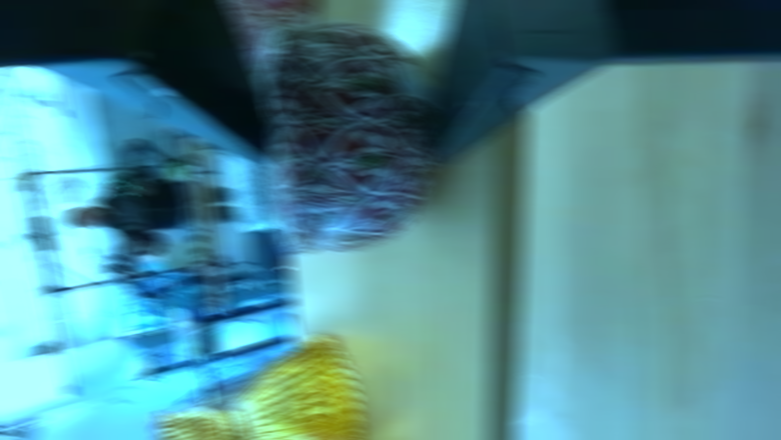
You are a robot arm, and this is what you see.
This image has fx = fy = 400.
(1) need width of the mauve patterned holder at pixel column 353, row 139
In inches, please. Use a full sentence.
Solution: The real-world width of the mauve patterned holder at pixel column 353, row 139 is close to 1.4in.
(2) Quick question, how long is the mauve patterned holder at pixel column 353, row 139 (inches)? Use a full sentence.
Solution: Tip to tip, the mauve patterned holder at pixel column 353, row 139 measures about 2.1in.
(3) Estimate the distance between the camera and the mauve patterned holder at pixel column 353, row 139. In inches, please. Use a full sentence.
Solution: The mauve patterned holder at pixel column 353, row 139 has a depth from the camera of 3.4in.
